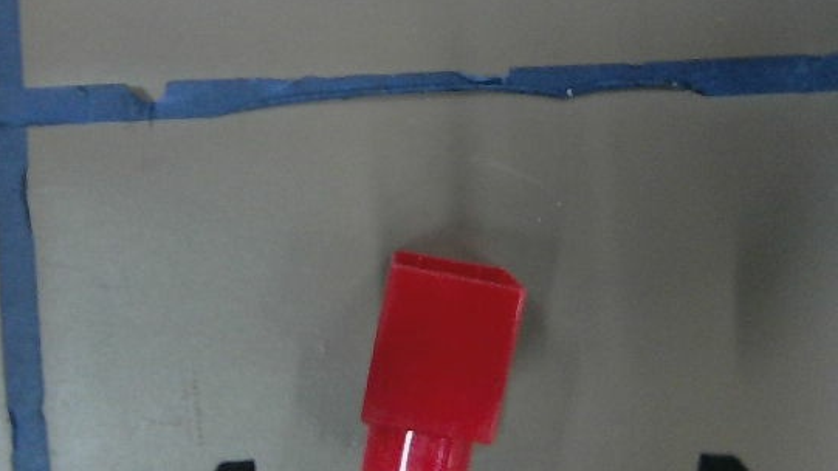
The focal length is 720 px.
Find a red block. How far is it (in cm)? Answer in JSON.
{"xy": [449, 323], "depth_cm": 16.2}
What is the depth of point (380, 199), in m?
0.191
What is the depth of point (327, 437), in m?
0.195
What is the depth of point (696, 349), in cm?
19.5
